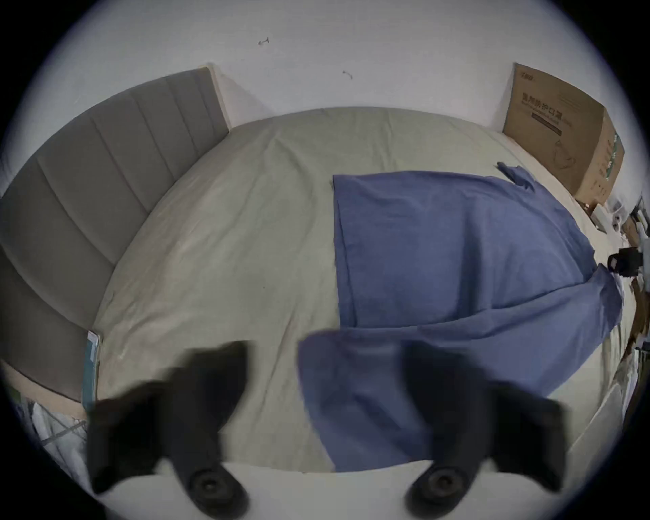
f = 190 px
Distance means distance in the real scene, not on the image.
The distance of the point at (359, 124) from the point at (445, 235) is about 465 millimetres.
Seen from the camera, the point at (182, 225) lies at a depth of 278 millimetres.
Relative to the point at (378, 192), the point at (359, 124) is further back by 217 millimetres.
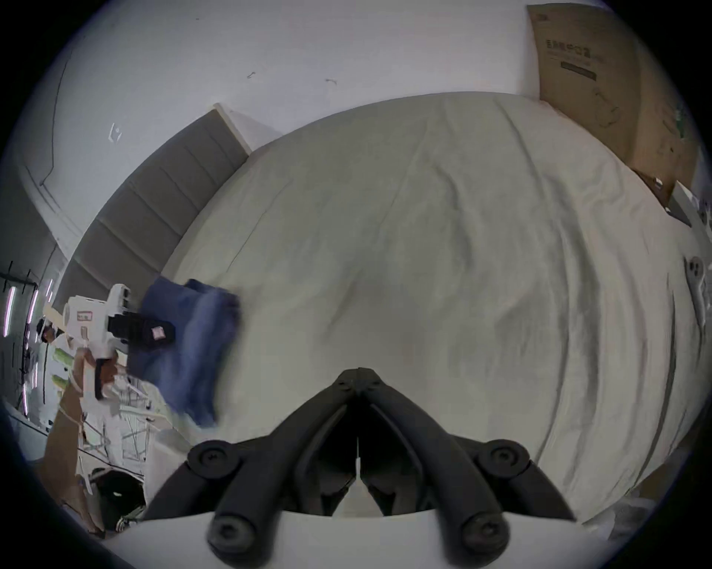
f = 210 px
The distance of the point at (221, 324) from the point at (326, 130) is about 695 millimetres.
Seen from the camera, the point at (333, 117) lies at a depth of 708 millimetres.
Relative to the point at (526, 293), the point at (255, 335) is further back by 83 millimetres.
